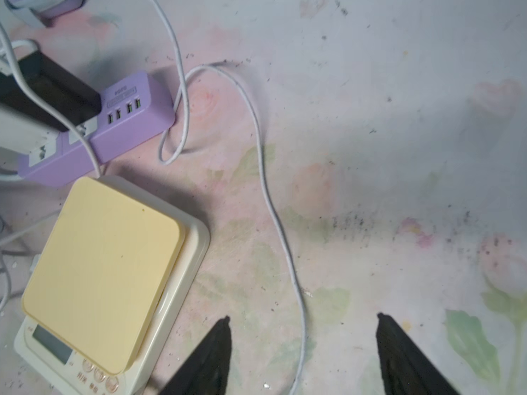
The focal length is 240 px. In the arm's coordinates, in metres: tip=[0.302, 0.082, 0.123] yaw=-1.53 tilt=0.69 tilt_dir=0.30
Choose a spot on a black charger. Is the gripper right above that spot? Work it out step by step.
Black charger: at (56, 84)
Going straight down, the gripper lands at: (326, 282)
Gap right in the image ≈ -0.224 m
Gap up in the image ≈ 0.152 m
Image right, in the arm's axes = (cos(yaw), sin(yaw)) = (cos(-1.53), sin(-1.53)) = (0.041, -0.999)
Image up, in the arm's axes = (-sin(yaw), cos(yaw)) = (0.999, 0.041)
Move = gap right × image right + gap up × image up = -0.224 × (0.041, -0.999) + 0.152 × (0.999, 0.041) = (0.143, 0.230) m
New position = tip + move = (0.302, 0.082) + (0.143, 0.230) = (0.445, 0.312) m
Length of the move = √(0.143² + 0.230²) = 0.271 m
Lined up (within 0.02 m)? 0.271 ≥ 0.02, so no
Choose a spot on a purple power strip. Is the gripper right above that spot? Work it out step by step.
Purple power strip: at (138, 113)
Going straight down, the gripper lands at: (326, 282)
Gap right in the image ≈ -0.176 m
Gap up in the image ≈ 0.143 m
Image right, in the arm's axes = (cos(yaw), sin(yaw)) = (cos(-1.53), sin(-1.53)) = (0.041, -0.999)
Image up, in the arm's axes = (-sin(yaw), cos(yaw)) = (0.999, 0.041)
Move = gap right × image right + gap up × image up = -0.176 × (0.041, -0.999) + 0.143 × (0.999, 0.041) = (0.136, 0.182) m
New position = tip + move = (0.302, 0.082) + (0.136, 0.182) = (0.438, 0.264) m
Length of the move = √(0.136² + 0.182²) = 0.227 m
Lined up (within 0.02 m)? 0.227 ≥ 0.02, so no
